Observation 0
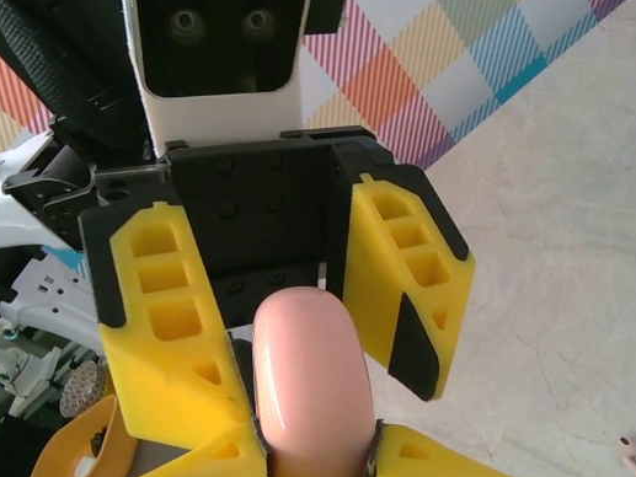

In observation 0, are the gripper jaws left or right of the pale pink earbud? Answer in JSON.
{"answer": "left"}
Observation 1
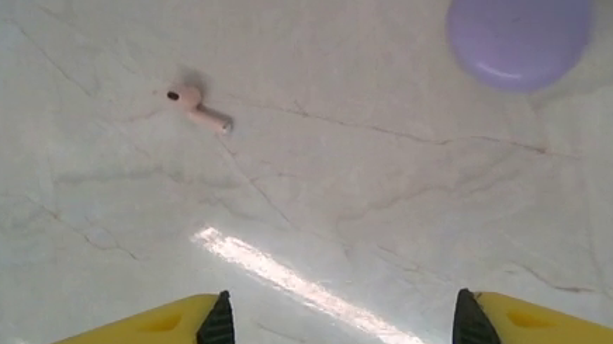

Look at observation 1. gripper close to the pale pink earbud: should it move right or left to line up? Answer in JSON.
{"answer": "left"}
